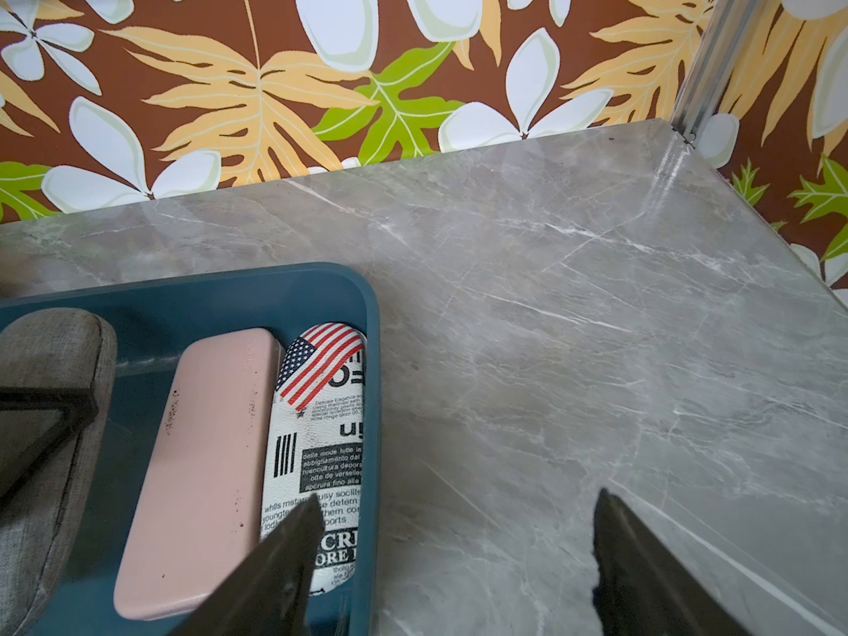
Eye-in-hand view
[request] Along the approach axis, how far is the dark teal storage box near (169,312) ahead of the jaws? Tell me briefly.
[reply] Looks like 0.179 m.
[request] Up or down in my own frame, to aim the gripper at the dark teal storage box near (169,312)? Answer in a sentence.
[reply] Move down.
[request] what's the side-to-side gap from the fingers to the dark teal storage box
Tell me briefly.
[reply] Probably 0.213 m to the left.
